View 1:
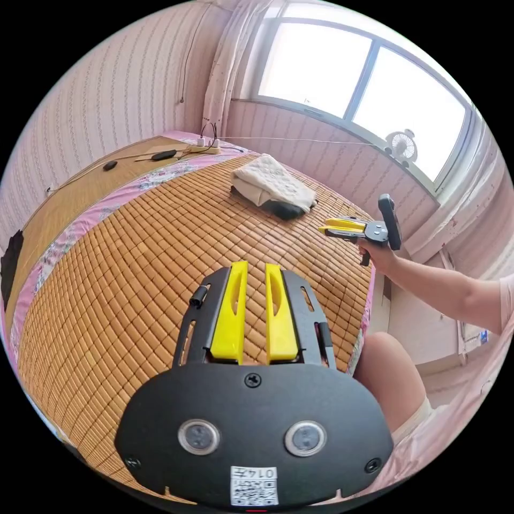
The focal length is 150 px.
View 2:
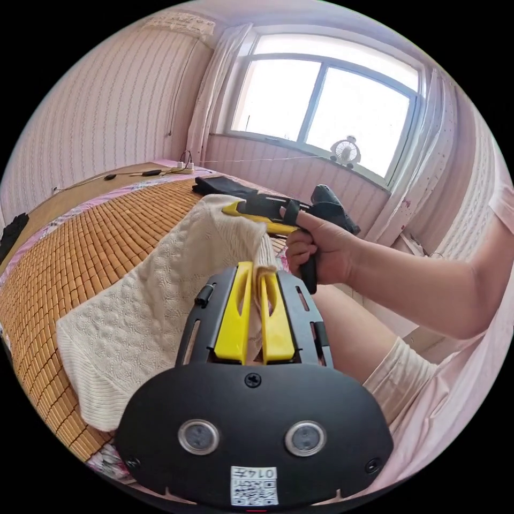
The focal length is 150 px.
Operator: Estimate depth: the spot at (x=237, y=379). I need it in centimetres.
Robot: The spot at (x=237, y=379) sits about 4.6cm away.
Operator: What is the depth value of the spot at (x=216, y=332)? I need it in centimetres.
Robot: It's roughly 6.8cm from the lens.
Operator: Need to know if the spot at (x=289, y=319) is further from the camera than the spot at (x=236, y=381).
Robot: Yes.
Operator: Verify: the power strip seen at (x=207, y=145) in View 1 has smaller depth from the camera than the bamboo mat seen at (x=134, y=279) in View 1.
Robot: No.
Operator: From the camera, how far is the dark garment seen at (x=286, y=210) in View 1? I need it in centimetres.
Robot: I'd estimate 49.9cm.
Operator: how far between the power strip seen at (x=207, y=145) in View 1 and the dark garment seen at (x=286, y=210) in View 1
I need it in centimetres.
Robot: About 77.4cm, straight-line.
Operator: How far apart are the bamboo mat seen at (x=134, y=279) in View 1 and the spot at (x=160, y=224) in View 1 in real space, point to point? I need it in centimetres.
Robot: The distance is about 19.9cm.
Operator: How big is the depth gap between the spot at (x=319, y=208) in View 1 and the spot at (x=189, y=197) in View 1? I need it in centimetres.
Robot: Looks like 12.6cm.
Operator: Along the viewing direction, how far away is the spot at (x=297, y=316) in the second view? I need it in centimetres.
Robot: 7.8cm, roughly.
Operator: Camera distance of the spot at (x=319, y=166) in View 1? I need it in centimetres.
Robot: Estimated at 120.3cm.
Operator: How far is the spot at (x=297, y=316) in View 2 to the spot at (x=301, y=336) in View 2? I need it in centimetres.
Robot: Looks like 1.2cm.
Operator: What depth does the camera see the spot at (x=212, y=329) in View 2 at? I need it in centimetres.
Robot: Roughly 6.9cm.
